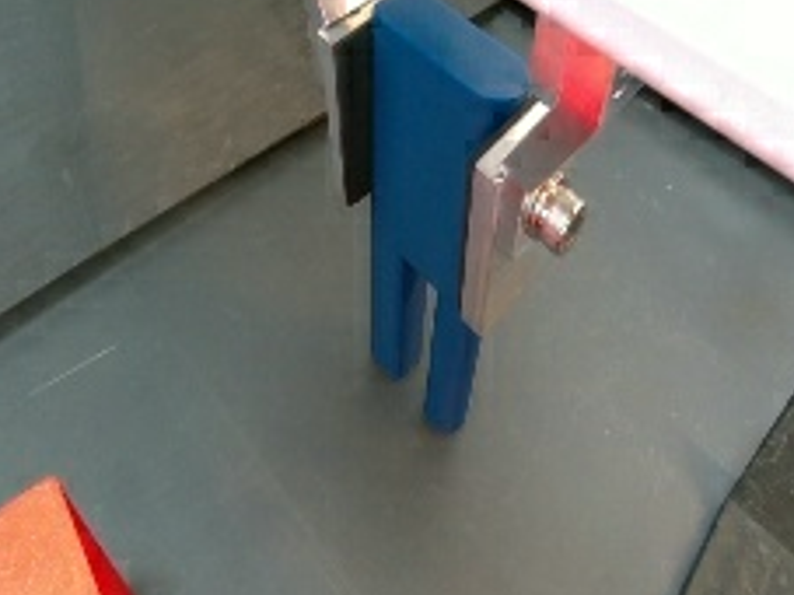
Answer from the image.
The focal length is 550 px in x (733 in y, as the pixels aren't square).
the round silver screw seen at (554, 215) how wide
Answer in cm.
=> 1.1 centimeters
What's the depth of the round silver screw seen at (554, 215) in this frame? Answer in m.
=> 0.109 meters
